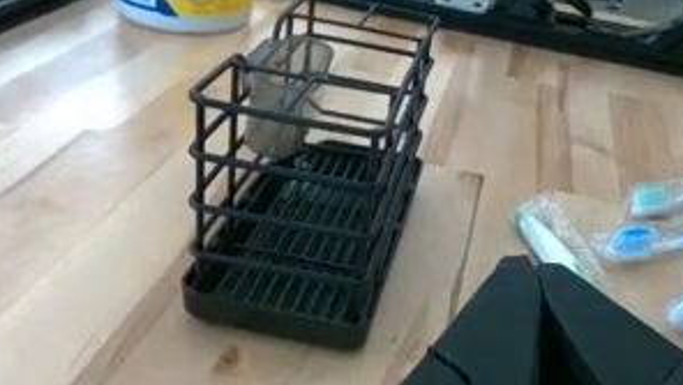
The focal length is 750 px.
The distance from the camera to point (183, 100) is 53.7 cm.
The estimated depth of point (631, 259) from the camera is 40.0 cm.
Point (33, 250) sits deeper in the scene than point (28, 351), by 5.8 cm.
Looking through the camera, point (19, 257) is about 37.4 cm away.
